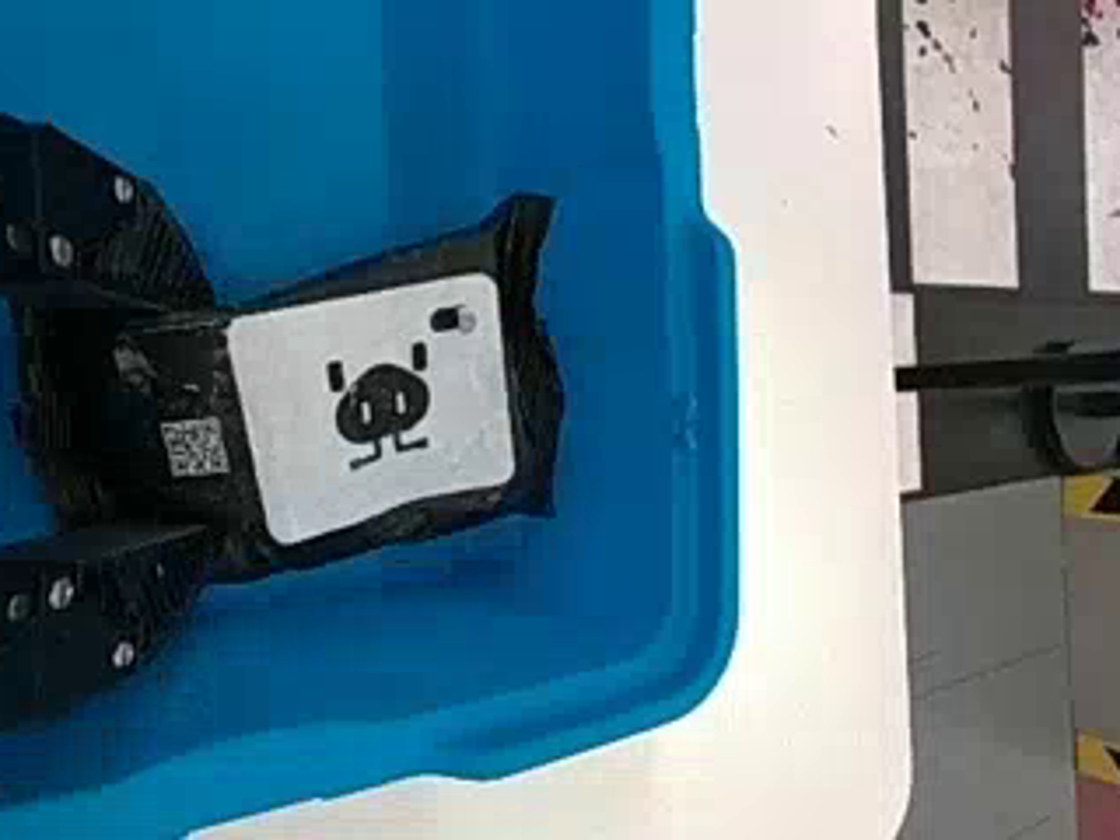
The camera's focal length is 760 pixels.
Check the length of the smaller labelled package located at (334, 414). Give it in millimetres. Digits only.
118
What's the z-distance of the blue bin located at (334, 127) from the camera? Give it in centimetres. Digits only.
22.1
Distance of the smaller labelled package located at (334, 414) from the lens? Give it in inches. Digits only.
7.3
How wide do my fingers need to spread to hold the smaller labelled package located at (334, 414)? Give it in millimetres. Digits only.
69
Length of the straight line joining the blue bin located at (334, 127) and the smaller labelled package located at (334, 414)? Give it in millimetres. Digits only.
91
